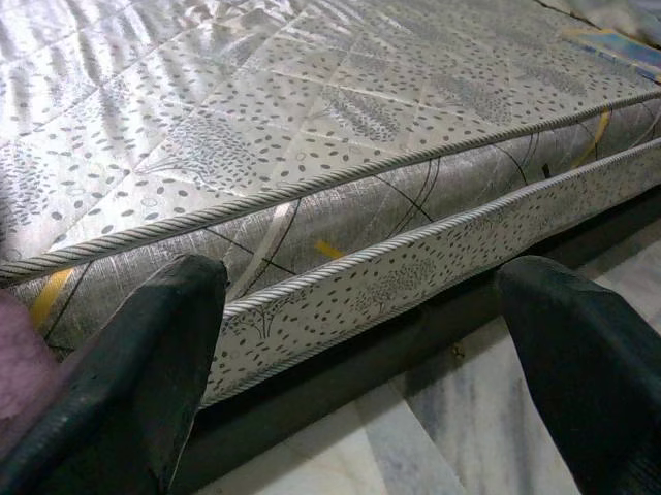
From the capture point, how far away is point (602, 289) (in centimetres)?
7.7

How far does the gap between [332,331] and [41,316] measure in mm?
252

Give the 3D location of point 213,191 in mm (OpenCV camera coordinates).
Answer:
(-87, -38, 308)

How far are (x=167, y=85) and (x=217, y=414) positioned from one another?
32.3 centimetres

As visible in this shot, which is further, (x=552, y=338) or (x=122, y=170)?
(x=122, y=170)

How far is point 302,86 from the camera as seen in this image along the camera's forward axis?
436 millimetres

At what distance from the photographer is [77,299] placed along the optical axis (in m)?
0.249

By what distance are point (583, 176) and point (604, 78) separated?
0.167 metres

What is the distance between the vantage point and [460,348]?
2.450ft

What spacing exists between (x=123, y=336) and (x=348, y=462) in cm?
61.0

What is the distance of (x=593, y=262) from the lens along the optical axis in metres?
0.926

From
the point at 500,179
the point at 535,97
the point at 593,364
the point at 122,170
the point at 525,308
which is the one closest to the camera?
the point at 593,364

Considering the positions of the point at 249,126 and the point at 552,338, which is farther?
the point at 249,126

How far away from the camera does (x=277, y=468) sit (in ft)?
1.871

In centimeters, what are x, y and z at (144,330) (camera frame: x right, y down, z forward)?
(-2.8, 1.3, 6.3)

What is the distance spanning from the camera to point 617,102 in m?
0.516

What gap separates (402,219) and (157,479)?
12.65 inches

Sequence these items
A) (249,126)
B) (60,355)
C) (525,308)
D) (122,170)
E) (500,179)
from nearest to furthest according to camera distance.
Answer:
(525,308)
(60,355)
(122,170)
(249,126)
(500,179)

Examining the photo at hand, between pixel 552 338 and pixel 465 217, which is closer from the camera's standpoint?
pixel 552 338

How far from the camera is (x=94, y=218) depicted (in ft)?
0.904

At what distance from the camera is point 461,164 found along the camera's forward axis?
39.3 centimetres

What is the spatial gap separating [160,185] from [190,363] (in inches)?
10.07

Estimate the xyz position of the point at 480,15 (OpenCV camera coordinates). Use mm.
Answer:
(247, -378, 701)
